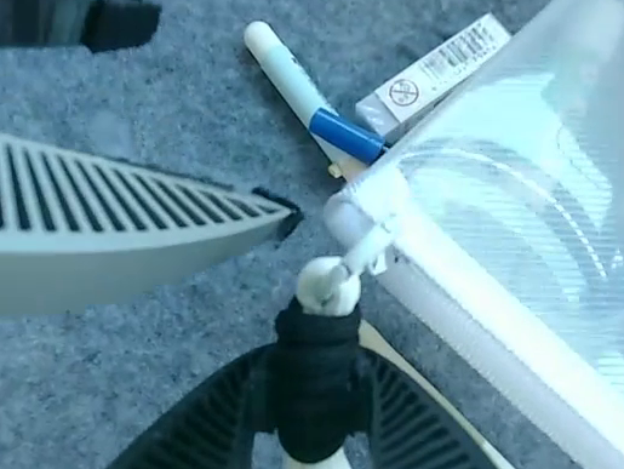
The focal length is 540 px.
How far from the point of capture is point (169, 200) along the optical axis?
0.102 m

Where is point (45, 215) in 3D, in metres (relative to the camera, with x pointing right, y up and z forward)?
(-0.040, 0.003, 0.086)

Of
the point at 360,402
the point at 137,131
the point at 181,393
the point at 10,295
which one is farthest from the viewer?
the point at 137,131

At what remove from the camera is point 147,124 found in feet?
0.683

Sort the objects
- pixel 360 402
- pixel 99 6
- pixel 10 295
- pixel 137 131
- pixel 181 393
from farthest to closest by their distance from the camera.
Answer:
pixel 137 131, pixel 181 393, pixel 99 6, pixel 360 402, pixel 10 295

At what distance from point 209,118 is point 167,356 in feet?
0.288

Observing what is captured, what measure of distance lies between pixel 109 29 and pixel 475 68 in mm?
118

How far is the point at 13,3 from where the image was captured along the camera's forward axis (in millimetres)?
121

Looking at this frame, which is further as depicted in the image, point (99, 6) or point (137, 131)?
point (137, 131)

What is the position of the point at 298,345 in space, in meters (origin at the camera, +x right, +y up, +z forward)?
(-0.003, -0.023, 0.112)

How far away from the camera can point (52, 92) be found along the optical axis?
21.3 centimetres

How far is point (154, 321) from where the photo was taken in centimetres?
19.1

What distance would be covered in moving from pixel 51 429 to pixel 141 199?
124 mm

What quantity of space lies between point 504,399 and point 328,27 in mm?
151

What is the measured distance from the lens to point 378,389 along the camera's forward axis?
0.349 feet

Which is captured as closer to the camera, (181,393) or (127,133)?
(181,393)

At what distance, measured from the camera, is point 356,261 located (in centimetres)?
10.8

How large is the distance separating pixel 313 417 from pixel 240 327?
0.082 metres

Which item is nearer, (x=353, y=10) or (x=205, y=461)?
(x=205, y=461)

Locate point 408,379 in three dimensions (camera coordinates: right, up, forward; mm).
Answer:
(20, -30, 109)

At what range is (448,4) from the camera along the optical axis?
0.701 feet

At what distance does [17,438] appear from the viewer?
7.24 inches

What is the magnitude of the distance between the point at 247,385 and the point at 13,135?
154mm
